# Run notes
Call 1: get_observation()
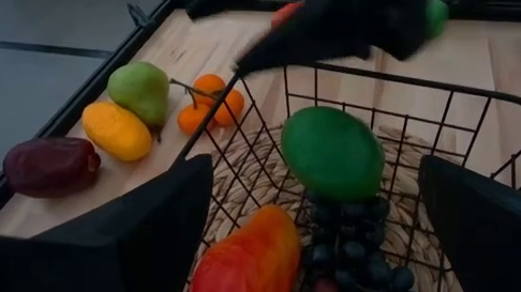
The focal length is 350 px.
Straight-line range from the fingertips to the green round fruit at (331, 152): 12 centimeters.
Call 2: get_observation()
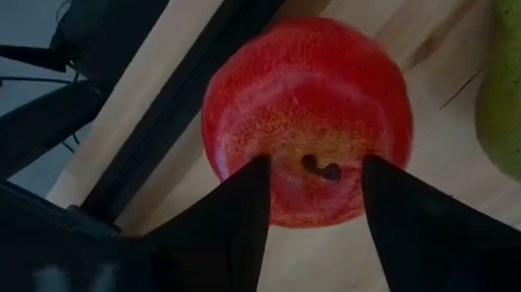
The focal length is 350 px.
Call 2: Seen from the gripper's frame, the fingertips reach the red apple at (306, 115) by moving 1 centimeter left, 2 centimeters up and 0 centimeters back.
